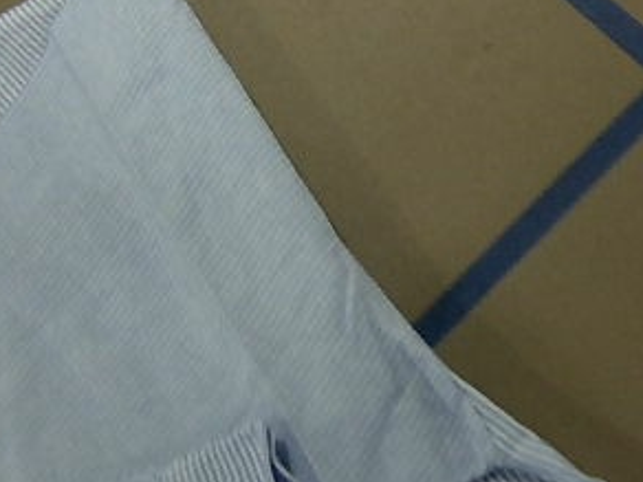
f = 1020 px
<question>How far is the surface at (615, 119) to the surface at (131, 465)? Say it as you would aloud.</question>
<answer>nineteen centimetres</answer>
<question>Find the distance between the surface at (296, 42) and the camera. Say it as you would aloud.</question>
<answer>thirty-five centimetres</answer>
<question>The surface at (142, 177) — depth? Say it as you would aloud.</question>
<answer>thirty-five centimetres</answer>
